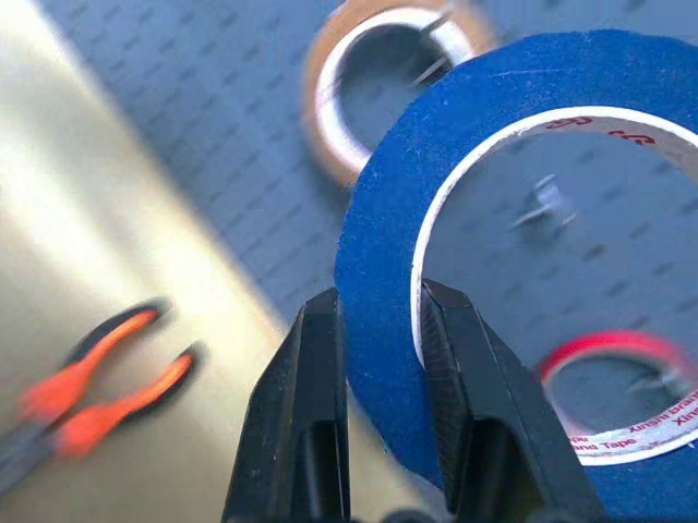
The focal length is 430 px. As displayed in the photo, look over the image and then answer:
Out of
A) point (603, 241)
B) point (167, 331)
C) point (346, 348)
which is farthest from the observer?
point (167, 331)

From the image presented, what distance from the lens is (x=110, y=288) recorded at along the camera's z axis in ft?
0.894

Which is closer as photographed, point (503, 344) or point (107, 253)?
point (503, 344)

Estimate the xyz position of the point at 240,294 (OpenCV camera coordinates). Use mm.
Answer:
(-80, 27, 337)

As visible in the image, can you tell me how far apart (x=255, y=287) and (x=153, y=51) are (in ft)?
0.602

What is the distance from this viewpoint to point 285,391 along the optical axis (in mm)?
69

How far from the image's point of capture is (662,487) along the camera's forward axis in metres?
0.090

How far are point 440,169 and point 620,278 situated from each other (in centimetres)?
18.4

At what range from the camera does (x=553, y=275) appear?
24.0 centimetres

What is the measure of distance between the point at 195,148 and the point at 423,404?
27.9 centimetres

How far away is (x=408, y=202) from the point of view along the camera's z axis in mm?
97

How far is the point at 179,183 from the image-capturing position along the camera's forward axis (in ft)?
1.092

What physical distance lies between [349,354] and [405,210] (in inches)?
1.35

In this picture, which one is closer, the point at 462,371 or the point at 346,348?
the point at 462,371

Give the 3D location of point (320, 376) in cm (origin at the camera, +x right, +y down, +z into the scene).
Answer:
(-0.4, 1.9, 7.0)

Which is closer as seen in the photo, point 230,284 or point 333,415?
point 333,415

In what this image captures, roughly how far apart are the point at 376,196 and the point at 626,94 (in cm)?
6.2

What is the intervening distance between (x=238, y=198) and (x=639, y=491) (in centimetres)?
28.1

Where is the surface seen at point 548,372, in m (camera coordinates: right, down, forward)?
(0.125, 0.068, 0.260)

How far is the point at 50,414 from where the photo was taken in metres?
0.213

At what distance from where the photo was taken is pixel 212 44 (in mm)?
277

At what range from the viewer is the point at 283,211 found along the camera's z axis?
30.3 cm

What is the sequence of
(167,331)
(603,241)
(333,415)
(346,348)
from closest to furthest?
(333,415)
(346,348)
(603,241)
(167,331)
